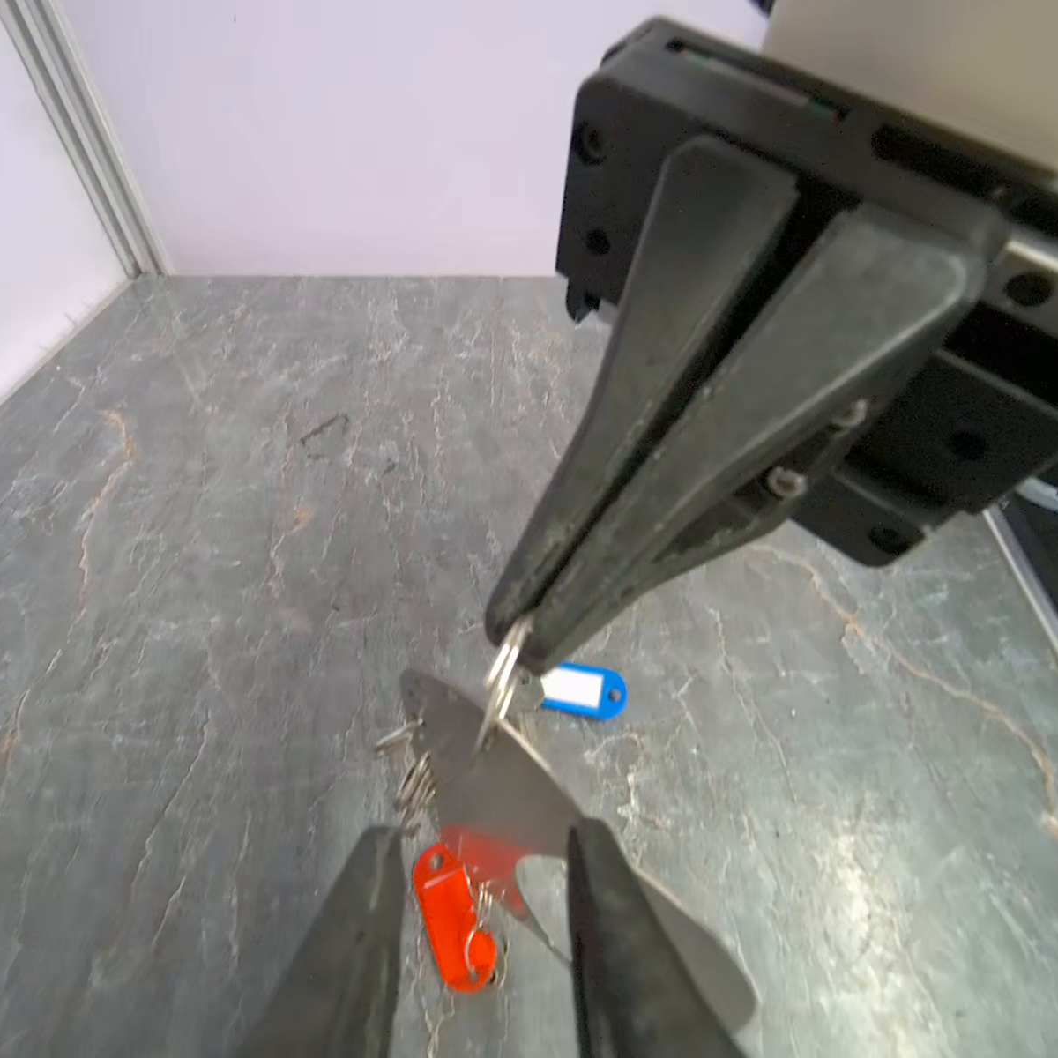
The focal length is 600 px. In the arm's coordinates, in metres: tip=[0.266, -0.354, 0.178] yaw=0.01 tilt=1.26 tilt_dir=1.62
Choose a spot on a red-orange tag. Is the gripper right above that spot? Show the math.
Red-orange tag: at (465, 949)
Going straight down, the gripper lands at: (521, 1029)
Gap right in the picture ≈ -0.018 m
Gap up in the picture ≈ 0.020 m
Picture right, in the arm's axes = (cos(yaw), sin(yaw)) = (cos(0.01), sin(0.01)) = (1.000, 0.010)
Picture up, in the arm's axes = (-sin(yaw), cos(yaw)) = (-0.010, 1.000)
Move = gap right × picture right + gap up × picture up = -0.018 × (1.000, 0.010) + 0.020 × (-0.010, 1.000) = (-0.018, 0.020) m
Target = tip + move = (0.266, -0.354) + (-0.018, 0.020) = (0.248, -0.334) m
Length of the move = √((-0.018)² + 0.020²) = 0.027 m
Lined up (within 0.02 m)? 0.027 ≥ 0.02, so no
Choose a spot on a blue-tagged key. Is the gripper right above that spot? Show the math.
Blue-tagged key: at (588, 692)
Going straight down, the gripper lands at: (521, 1029)
Gap right in the picture ≈ 0.040 m
Gap up in the picture ≈ 0.115 m
Picture right, in the arm's axes = (cos(yaw), sin(yaw)) = (cos(0.01), sin(0.01)) = (1.000, 0.010)
Picture up, in the arm's axes = (-sin(yaw), cos(yaw)) = (-0.010, 1.000)
Move = gap right × picture right + gap up × picture up = 0.040 × (1.000, 0.010) + 0.115 × (-0.010, 1.000) = (0.039, 0.115) m
Target = tip + move = (0.266, -0.354) + (0.039, 0.115) = (0.305, -0.239) m
Length of the move = √(0.039² + 0.115²) = 0.121 m
Lined up (within 0.02 m)? 0.121 ≥ 0.02, so no
